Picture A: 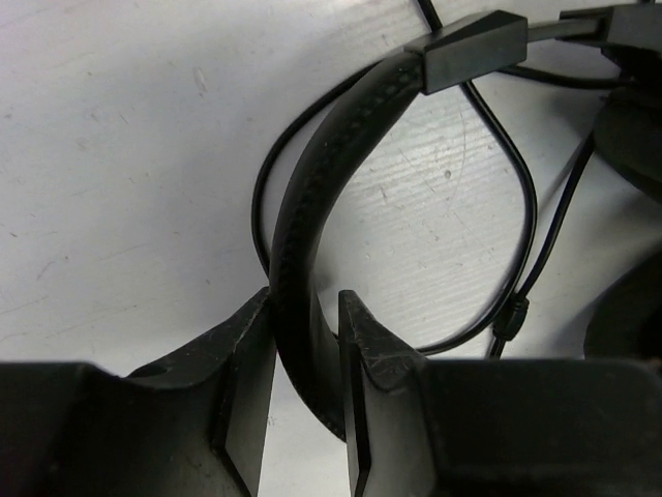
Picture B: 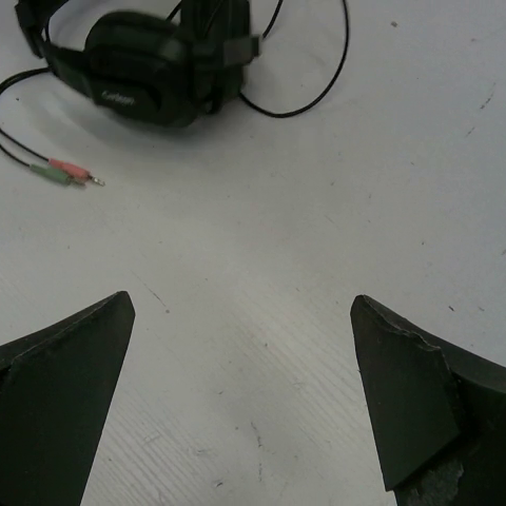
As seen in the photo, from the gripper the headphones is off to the left.
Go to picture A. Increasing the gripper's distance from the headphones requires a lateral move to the left.
